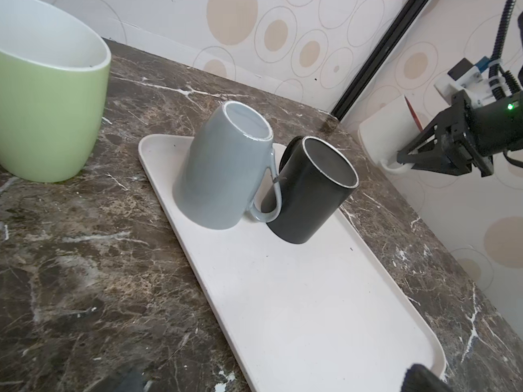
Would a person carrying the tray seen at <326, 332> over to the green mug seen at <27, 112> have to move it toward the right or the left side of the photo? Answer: Left
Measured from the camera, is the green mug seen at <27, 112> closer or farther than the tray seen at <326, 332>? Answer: Closer
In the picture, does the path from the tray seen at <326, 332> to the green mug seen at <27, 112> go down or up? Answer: Up
